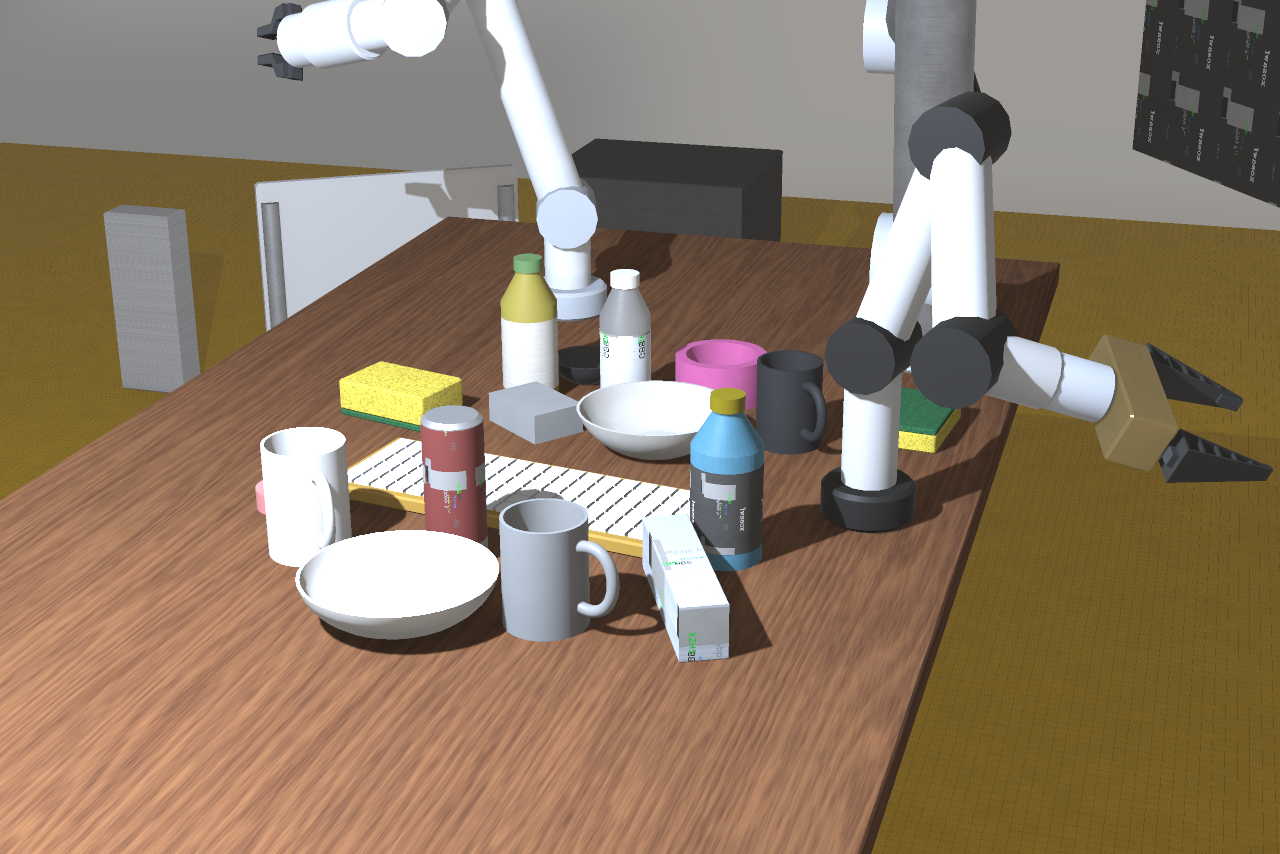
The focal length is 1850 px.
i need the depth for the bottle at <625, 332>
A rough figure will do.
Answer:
1.9 m
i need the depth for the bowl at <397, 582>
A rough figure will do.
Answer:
1.6 m
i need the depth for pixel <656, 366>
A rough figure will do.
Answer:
2.1 m
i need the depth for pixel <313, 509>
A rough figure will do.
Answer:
1.6 m
